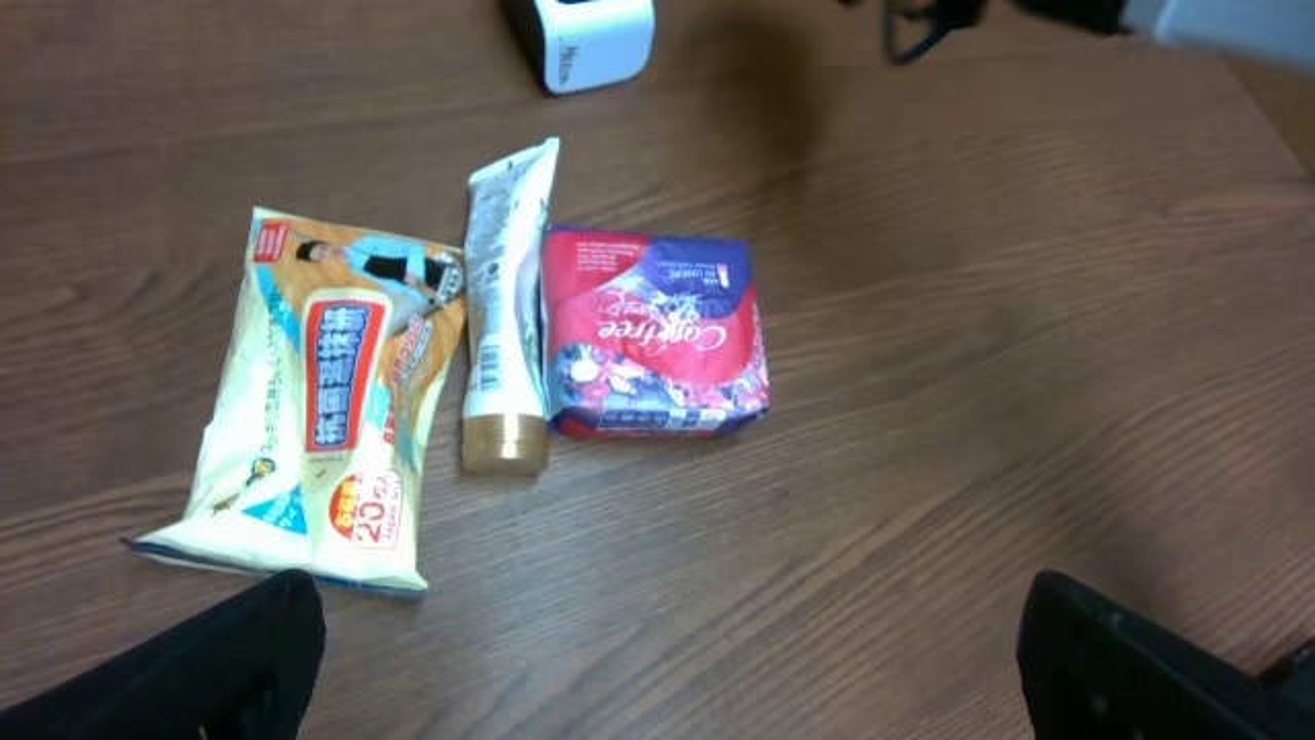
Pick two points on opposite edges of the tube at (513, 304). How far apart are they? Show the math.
Physical size ≈ 4.0 cm
Opposite edges: (469, 303), (538, 306)
Apparent size = √((538 − 469)² + (306 − 303)²) = 69 px
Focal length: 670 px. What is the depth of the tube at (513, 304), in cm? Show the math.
Distance = focal length × physical size ÷ apparent size = 670 × 4.0 ÷ 69 = 38.8 cm
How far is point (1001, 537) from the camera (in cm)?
47.4
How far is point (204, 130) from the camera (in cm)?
42.3
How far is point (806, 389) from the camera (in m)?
0.473
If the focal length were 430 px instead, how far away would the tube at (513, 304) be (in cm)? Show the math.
Distance = focal length × physical size ÷ apparent size = 430 × 4.0 ÷ 69 = 24.9 cm
